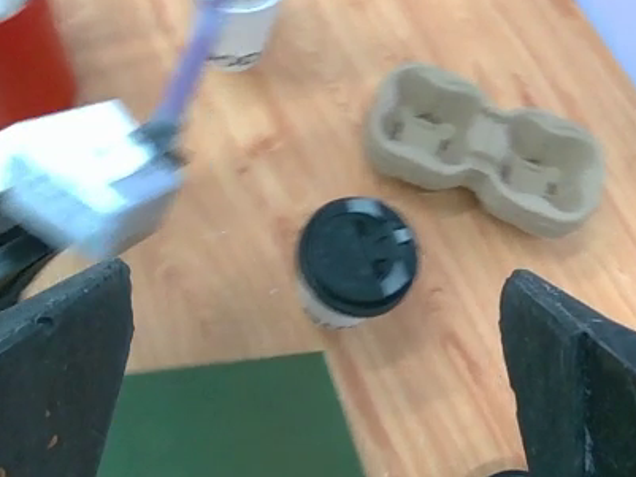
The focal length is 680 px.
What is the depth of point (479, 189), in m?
0.599
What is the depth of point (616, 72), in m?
0.761
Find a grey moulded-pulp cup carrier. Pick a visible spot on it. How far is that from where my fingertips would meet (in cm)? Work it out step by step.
Where the fingertips would meet: pixel (314, 276), depth: about 14.9 cm
Grey moulded-pulp cup carrier: pixel (444, 143), depth: about 63.4 cm
Forward = object depth - fingertip depth = 63.4 - 14.9 = 48.5 cm
Right of the fingertips: about 10.2 cm
Down from the fingertips: about -6.5 cm
Total distance = sqrt(forward^2 + right^2 + down^2) = sqrt(48.5^2 + 10.2^2 + (-6.5)^2) = 50.0 cm
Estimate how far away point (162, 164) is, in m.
0.230
